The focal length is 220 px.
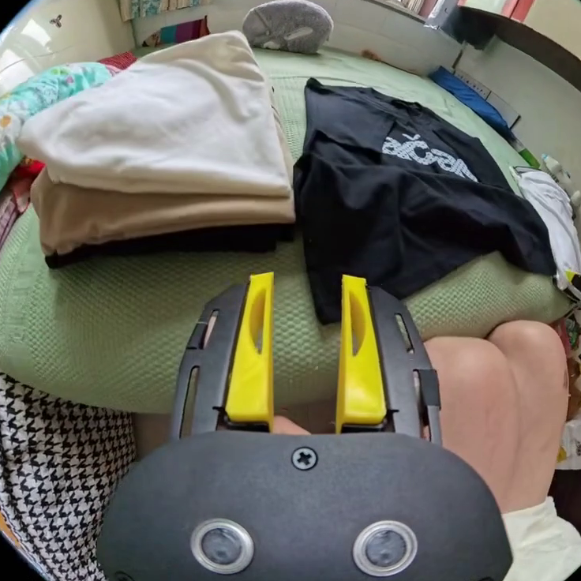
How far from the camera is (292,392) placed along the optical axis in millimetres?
255

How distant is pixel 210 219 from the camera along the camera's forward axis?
8.17 inches

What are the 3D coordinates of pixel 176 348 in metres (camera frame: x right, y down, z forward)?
(-0.128, 0.064, 0.225)

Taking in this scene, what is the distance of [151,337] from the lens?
221 mm

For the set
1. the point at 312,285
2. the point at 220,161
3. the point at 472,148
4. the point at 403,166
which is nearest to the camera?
the point at 220,161

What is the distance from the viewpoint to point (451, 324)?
268mm

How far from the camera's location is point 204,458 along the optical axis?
0.046 meters

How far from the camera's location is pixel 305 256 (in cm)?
28.1

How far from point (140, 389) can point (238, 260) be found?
20.1 centimetres

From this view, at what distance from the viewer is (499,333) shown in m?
0.269

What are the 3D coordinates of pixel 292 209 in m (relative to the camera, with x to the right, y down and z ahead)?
(0.001, -0.092, 0.241)

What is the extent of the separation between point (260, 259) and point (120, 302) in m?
0.182

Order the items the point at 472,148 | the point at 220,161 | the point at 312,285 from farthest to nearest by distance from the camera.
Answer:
1. the point at 472,148
2. the point at 312,285
3. the point at 220,161

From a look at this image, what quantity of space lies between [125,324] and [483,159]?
2.934 ft

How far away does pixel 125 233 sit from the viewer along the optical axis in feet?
0.579

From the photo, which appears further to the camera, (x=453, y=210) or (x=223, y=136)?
(x=453, y=210)

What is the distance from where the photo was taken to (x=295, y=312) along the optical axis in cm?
25.8

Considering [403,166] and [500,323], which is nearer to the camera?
[500,323]

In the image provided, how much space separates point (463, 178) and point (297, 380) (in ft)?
1.711

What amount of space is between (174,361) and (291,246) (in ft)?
0.650

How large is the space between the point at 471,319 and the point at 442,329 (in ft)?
0.219

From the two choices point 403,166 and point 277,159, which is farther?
point 403,166

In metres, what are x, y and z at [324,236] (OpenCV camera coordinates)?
(0.041, -0.065, 0.258)
